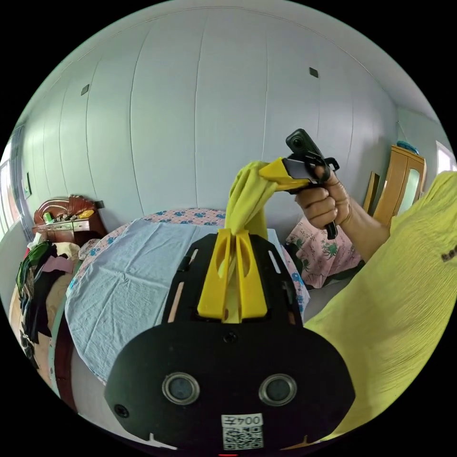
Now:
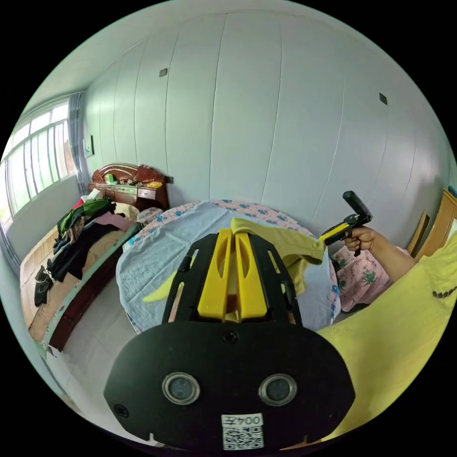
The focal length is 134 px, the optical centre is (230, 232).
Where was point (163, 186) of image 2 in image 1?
[95, 213]
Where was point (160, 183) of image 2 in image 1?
[91, 211]
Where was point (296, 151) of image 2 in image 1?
[221, 142]
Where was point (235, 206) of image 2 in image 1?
[170, 217]
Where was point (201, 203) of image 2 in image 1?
[132, 223]
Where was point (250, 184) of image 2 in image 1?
[181, 189]
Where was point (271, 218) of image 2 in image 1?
[209, 219]
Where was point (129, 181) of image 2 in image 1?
[64, 215]
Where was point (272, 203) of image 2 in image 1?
[208, 203]
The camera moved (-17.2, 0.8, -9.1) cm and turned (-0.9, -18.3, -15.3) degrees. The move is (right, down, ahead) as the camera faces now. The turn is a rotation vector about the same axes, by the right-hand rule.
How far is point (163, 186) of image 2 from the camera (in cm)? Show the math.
Same point in image 1: (95, 213)
Lens distortion: too large to triangulate
Depth ≈ 170.5 cm
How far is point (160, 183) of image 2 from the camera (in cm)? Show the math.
Same point in image 1: (91, 211)
Lens distortion: too large to triangulate
Depth ≈ 165.9 cm
